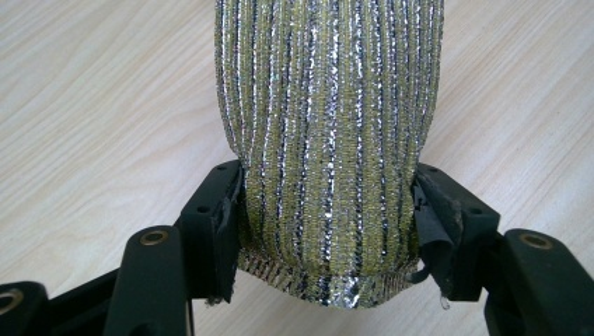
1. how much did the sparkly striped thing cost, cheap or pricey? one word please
unknown
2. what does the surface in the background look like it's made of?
it looks like pale wood or a wood-grain laminate.
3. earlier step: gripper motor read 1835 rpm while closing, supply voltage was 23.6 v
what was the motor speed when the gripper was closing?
it was 1835 rpm.
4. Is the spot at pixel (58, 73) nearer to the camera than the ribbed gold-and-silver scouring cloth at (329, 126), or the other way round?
ribbed gold-and-silver scouring cloth at (329, 126)
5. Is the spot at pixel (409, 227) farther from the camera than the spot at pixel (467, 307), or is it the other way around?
spot at pixel (467, 307)
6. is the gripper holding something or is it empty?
holding something
